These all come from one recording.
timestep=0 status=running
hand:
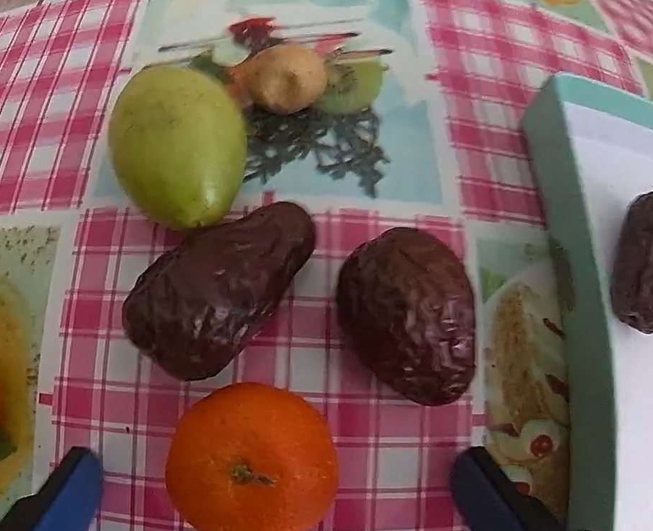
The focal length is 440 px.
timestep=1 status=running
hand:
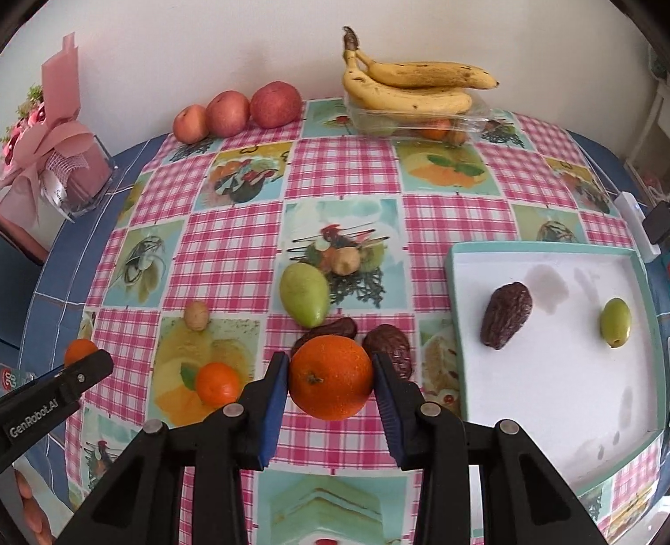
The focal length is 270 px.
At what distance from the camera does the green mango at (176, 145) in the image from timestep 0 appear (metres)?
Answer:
Looks like 0.100 meters.
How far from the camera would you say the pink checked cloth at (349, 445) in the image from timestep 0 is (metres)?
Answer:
Somewhere near 0.110 meters.
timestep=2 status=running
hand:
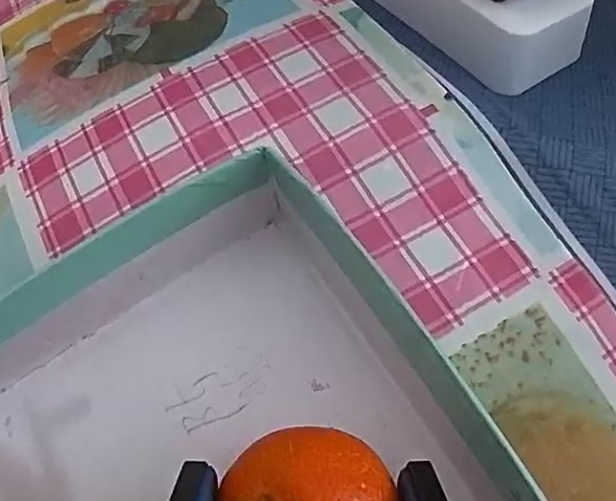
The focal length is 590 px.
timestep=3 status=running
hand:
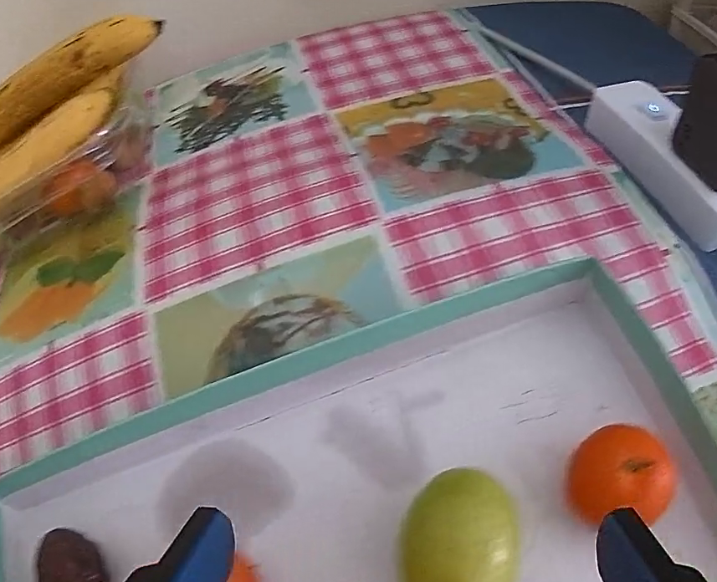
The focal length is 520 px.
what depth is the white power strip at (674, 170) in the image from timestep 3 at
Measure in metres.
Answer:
It's 0.229 meters away.
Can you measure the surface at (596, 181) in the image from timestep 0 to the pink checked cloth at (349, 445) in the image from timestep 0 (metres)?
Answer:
~0.136 meters
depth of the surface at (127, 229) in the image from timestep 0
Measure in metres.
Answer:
Estimated at 0.126 meters.
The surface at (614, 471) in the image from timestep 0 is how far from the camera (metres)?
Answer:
It's about 0.084 meters away.
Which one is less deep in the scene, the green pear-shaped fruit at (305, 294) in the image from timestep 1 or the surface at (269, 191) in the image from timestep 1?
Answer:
The green pear-shaped fruit at (305, 294) in the image from timestep 1 is the nearer one.
